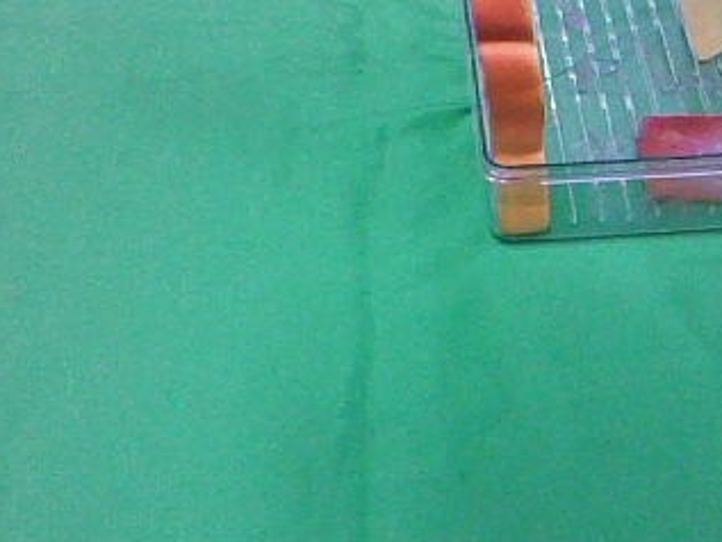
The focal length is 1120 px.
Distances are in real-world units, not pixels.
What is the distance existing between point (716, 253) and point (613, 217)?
4.3 cm

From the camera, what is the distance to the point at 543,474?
15.11 inches

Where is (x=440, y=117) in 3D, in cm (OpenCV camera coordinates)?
(3.5, -6.7, 48.5)

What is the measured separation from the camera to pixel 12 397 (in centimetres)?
41.7

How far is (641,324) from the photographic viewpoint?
416 mm

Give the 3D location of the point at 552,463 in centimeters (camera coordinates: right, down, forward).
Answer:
(6.5, 6.6, 38.7)

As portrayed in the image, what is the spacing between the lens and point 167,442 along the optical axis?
40.1 cm

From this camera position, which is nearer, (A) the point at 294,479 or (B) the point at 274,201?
(A) the point at 294,479

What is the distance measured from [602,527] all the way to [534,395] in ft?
0.173

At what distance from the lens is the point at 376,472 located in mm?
389

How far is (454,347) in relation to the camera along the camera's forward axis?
41.6cm

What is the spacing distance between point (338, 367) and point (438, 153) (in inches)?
4.37

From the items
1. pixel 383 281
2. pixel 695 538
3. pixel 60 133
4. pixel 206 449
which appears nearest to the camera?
pixel 695 538

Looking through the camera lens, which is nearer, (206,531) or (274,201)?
(206,531)

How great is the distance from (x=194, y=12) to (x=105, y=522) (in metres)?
0.256

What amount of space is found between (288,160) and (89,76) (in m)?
0.108

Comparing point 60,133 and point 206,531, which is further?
point 60,133

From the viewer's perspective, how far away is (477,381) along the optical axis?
0.407 meters

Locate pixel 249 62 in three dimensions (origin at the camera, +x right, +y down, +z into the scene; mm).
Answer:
(-51, -96, 513)

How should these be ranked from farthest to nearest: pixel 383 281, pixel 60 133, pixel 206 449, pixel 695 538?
pixel 60 133
pixel 383 281
pixel 206 449
pixel 695 538

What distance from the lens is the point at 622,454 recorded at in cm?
38.6

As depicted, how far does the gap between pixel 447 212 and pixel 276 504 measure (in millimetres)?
138

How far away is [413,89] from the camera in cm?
49.6
